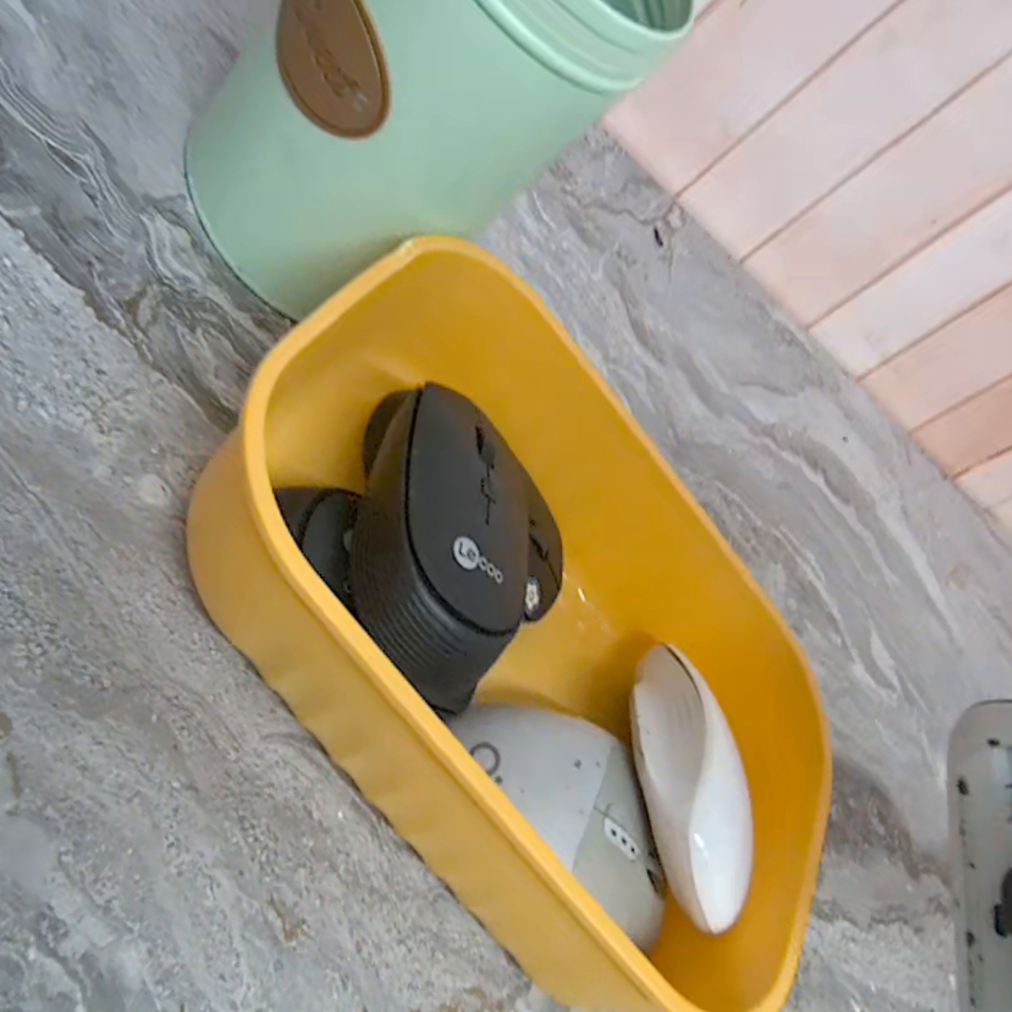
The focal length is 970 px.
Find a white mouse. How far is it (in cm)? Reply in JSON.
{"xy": [688, 761], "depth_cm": 31.8}
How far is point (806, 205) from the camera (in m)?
0.61
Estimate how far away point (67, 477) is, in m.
0.28
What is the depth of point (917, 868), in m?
0.49
